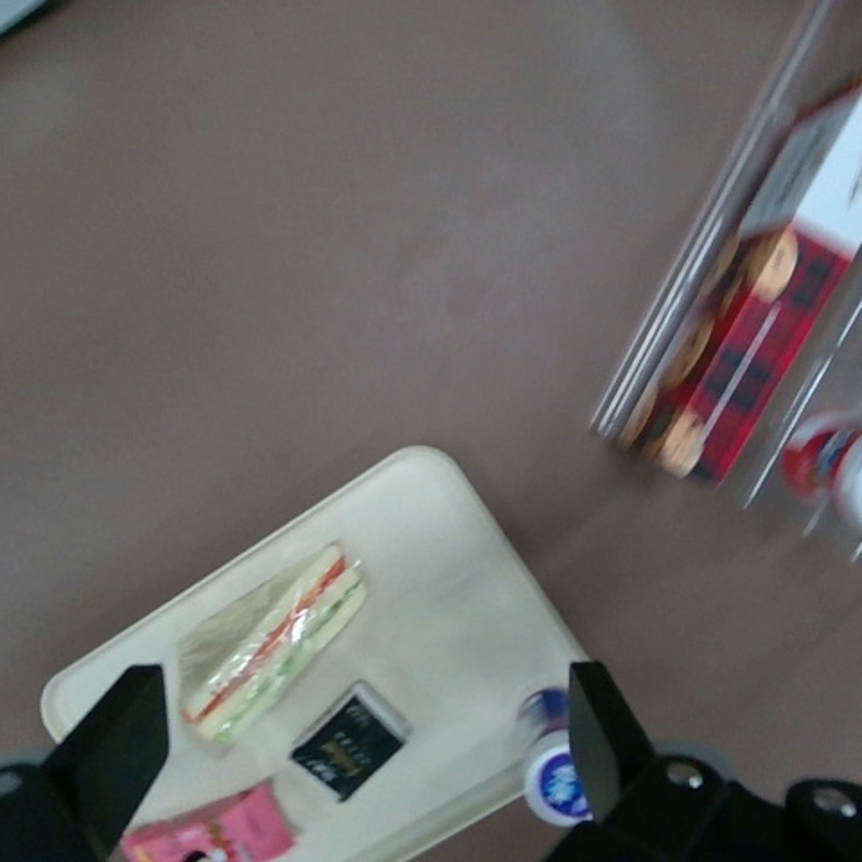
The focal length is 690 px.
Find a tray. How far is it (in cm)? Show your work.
Pixel: (455, 636)
Endpoints: (160, 818), (530, 576)
Size in the image = √((530 - 160)² + (818 - 576)²) = 442 px
Actual size ≈ 35.0 cm
Depth = focal length · actual size / size in the image = 690 · 35.0 / 442 = 54.6 cm
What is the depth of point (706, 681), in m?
0.508
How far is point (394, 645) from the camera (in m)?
0.519
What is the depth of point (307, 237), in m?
0.497
